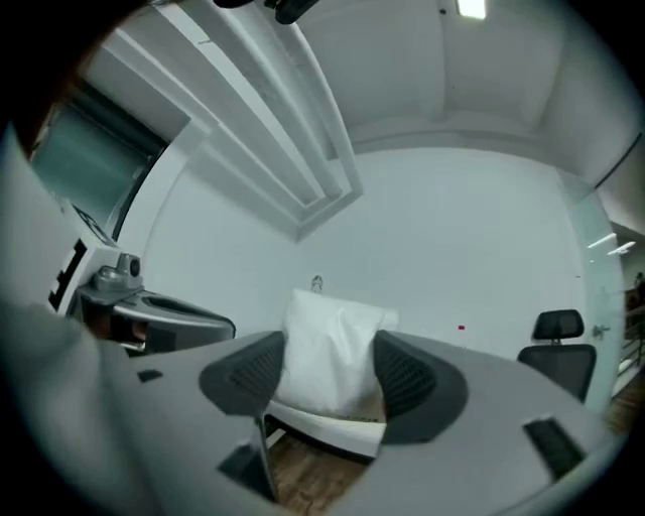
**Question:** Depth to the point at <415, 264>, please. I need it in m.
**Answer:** about 0.829 m

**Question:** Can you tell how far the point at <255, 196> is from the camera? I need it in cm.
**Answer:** about 88.7 cm

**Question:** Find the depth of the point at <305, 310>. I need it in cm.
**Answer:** about 10.3 cm

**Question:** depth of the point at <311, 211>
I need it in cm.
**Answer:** about 129.5 cm

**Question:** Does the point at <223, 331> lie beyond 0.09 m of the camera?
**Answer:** yes

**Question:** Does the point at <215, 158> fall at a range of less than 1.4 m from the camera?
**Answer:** yes

